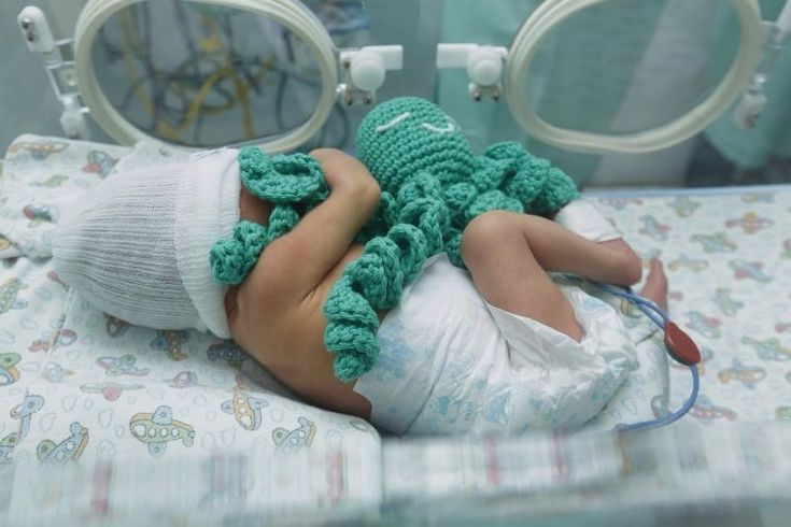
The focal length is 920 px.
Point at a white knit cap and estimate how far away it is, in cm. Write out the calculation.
Location: (154, 242)
Endpoints: (83, 296), (238, 175)
Size in the image = sqrt((238 - 83)**2 + (296 - 175)**2) = 197 px
Physical size ~ 10.3 cm
Distance from the camera = focal length * physical size / size in the image = 920 * 10.3 / 197 = 48.1 cm
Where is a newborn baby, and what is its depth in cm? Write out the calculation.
Location: (423, 341)
Endpoints: (57, 233), (634, 354)
Size in the image = sqrt((634 - 57)**2 + (354 - 233)**2) = 590 px
Physical size ~ 31.1 cm
Distance from the camera = focal length * physical size / size in the image = 920 * 31.1 / 590 = 48.5 cm
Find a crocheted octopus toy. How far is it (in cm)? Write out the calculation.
Location: (400, 219)
Endpoints: (220, 281), (539, 158)
Size in the image = sqrt((539 - 220)**2 + (281 - 158)**2) = 342 px
Physical size ~ 18.9 cm
Distance from the camera = focal length * physical size / size in the image = 920 * 18.9 / 342 = 50.8 cm
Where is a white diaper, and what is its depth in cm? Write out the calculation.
Location: (490, 362)
Endpoints: (363, 375), (636, 362)
Size in the image = sqrt((636 - 363)**2 + (375 - 362)**2) = 273 px
Physical size ~ 14.4 cm
Distance from the camera = focal length * physical size / size in the image = 920 * 14.4 / 273 = 48.5 cm
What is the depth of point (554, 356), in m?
0.486
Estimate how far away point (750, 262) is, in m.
0.631
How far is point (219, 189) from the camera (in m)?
0.480
